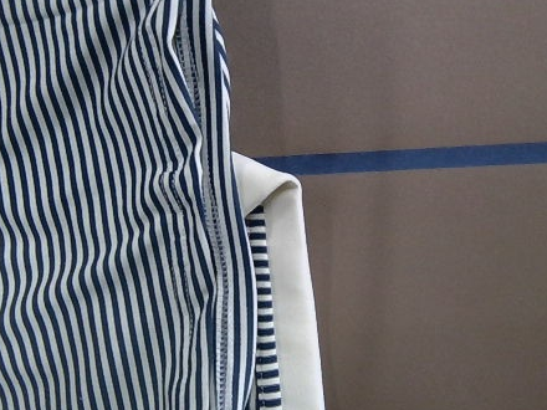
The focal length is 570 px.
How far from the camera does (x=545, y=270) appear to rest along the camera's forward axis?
0.275 m

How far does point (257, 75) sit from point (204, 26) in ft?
0.117

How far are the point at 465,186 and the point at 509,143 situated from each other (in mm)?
29

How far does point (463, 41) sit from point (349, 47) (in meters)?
0.053

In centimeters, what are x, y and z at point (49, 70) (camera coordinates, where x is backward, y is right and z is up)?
(-27.1, -10.6, 6.4)

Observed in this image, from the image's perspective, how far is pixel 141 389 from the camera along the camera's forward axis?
27.2 cm

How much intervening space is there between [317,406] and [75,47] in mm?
203

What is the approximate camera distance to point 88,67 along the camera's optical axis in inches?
10.63

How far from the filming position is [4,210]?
0.274 metres

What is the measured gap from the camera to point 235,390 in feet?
0.863

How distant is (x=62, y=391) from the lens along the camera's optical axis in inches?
10.74

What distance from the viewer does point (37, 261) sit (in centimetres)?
27.3

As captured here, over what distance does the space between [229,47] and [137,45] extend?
46 mm

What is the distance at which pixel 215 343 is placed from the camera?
0.264m

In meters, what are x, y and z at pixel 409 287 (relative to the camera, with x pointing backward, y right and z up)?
(-0.277, 0.065, -0.040)

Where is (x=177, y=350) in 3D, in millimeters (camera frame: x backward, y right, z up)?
(-270, -46, -70)

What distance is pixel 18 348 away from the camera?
27.1 cm
